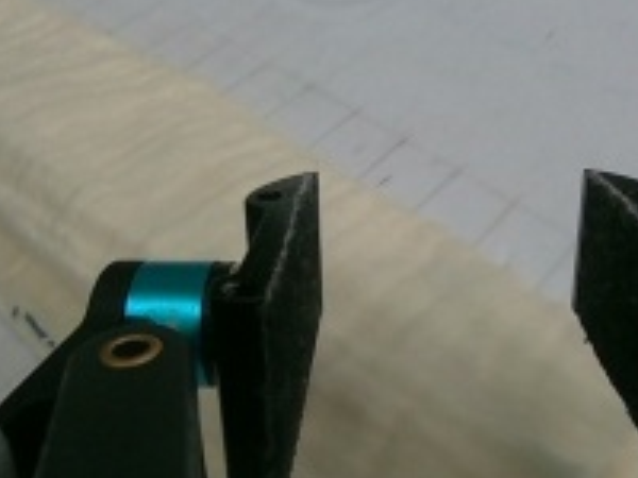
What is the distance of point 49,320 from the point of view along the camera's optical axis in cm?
17.2

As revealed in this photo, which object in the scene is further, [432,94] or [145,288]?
[432,94]

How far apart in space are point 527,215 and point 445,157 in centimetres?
3.0

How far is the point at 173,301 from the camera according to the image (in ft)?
0.262

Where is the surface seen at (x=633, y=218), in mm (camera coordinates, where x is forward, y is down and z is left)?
(79, -2, -37)

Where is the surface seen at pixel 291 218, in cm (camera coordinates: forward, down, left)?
(9.0, -0.3, 0.3)

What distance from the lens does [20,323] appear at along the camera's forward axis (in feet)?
0.576

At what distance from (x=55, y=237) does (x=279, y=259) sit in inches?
4.57

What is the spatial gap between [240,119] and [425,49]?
69 millimetres

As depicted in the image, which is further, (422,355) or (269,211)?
(422,355)

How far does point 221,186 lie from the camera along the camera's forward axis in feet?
0.614

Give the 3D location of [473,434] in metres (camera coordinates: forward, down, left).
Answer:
(0.132, 0.037, -0.030)

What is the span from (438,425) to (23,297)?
0.106 m

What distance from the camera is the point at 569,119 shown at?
203 millimetres

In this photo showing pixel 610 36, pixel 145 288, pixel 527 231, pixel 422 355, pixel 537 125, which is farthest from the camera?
pixel 610 36

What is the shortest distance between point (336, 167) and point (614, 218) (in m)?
0.120

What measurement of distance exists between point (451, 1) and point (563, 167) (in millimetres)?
89

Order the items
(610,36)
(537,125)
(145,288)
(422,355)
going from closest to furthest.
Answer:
(145,288) < (422,355) < (537,125) < (610,36)

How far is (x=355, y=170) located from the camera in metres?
0.198

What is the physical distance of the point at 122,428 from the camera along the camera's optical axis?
61 millimetres

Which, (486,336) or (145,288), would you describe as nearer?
(145,288)

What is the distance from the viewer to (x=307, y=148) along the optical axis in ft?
0.670

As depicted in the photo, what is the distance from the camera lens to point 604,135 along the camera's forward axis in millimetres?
197
